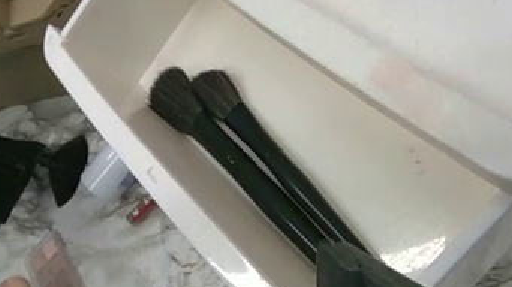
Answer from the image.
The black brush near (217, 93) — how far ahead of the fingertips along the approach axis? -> 0.165 m
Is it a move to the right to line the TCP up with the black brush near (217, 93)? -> Yes
